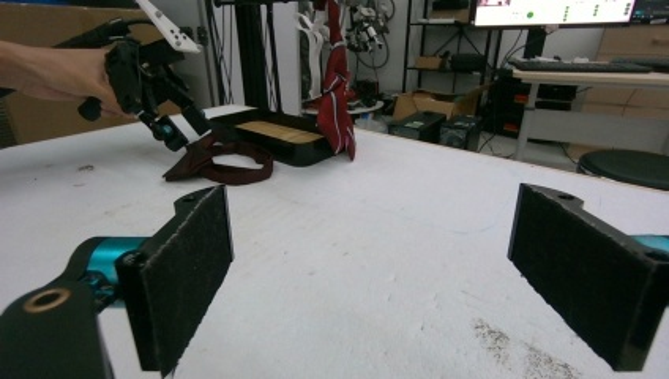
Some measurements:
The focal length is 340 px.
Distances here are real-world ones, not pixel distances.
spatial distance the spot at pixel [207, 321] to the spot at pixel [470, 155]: 14.6 in
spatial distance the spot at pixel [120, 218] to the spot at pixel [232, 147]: 7.1 in
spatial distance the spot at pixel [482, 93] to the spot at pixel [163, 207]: 110.6 in
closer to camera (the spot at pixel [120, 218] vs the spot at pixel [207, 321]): The spot at pixel [207, 321]
